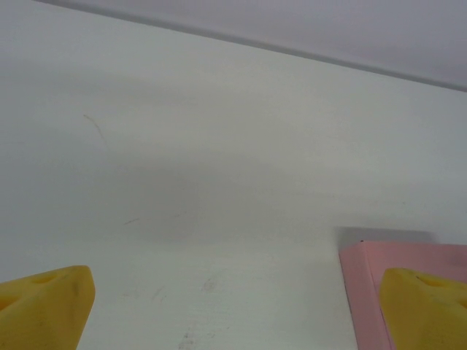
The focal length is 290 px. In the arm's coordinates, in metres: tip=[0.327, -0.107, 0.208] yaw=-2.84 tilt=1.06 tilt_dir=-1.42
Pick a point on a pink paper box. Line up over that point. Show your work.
Pink paper box: pixel (365, 260)
Spot straight below the gripper: (178, 330)
Offset right in the picture ≈ 0.164 m
Offset up in the picture ≈ 0.059 m
Picture right, in the arm's axes = (cos(yaw), sin(yaw)) = (cos(-2.84), sin(-2.84)) = (-0.955, -0.297)
Picture up, in the arm's axes = (-sin(yaw), cos(yaw)) = (0.297, -0.955)
Move = offset right * picture right + offset up * picture up = 0.164 * (-0.955, -0.297) + 0.059 * (0.297, -0.955) = (-0.139, -0.105) m
Target = tip + move = (0.327, -0.107) + (-0.139, -0.105) = (0.188, -0.212) m
Length of the move = sqrt((-0.139)^2 + (-0.105)^2) = 0.174 m
Lined up before the move (within 0.02 m)? 0.174 >= 0.02, so no
